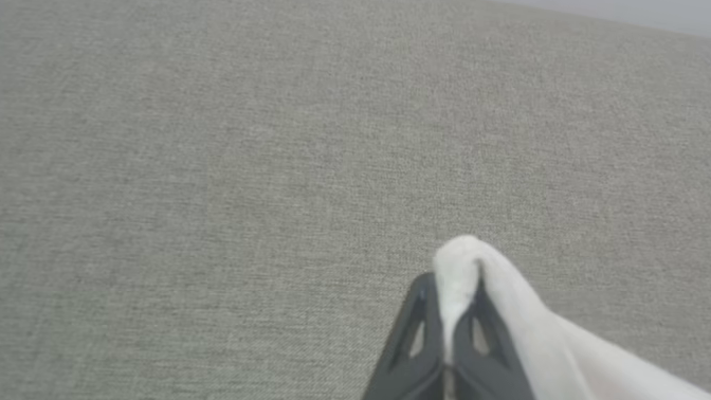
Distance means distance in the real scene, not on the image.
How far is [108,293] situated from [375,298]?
0.297ft

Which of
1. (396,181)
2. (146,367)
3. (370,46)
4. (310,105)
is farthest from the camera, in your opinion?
(370,46)

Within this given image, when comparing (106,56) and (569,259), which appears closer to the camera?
(569,259)

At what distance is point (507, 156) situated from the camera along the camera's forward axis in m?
0.248

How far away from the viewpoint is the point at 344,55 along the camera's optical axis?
0.307m

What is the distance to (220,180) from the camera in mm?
234

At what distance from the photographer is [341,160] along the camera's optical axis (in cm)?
24.3

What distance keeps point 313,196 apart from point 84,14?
194mm

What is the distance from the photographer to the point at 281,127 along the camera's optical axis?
25.8 centimetres

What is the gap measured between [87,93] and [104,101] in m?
0.011

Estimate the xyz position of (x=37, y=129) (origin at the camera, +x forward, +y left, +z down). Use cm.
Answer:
(25.6, 13.3, -2.9)

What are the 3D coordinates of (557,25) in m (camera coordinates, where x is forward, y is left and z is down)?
(0.354, -0.139, -0.123)

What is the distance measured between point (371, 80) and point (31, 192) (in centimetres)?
15.7

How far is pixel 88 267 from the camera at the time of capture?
20.5cm

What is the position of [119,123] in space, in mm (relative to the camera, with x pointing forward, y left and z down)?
(259, 102, -33)

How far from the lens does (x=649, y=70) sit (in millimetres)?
318

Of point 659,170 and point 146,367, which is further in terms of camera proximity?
point 659,170

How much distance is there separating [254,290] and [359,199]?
5.8cm

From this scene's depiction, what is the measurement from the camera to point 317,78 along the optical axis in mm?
288

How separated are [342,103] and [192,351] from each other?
142 mm

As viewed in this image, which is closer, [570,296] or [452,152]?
[570,296]

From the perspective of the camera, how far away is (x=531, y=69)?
30.7cm

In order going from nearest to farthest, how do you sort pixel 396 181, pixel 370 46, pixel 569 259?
pixel 569 259 < pixel 396 181 < pixel 370 46
